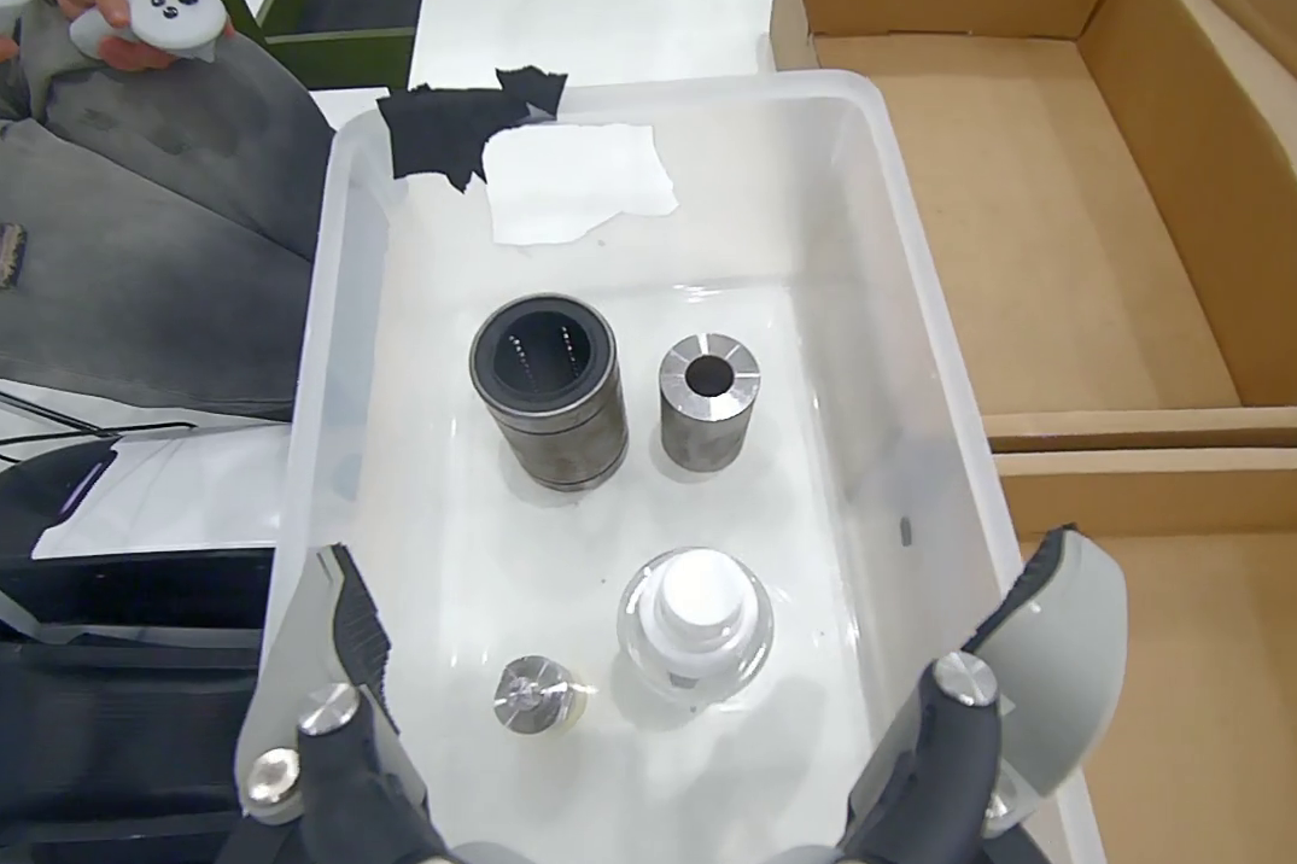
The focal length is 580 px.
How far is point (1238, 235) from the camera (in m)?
0.26
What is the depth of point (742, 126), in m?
0.21
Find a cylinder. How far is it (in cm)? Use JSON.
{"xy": [544, 357], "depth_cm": 22.9}
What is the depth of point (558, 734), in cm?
22.5
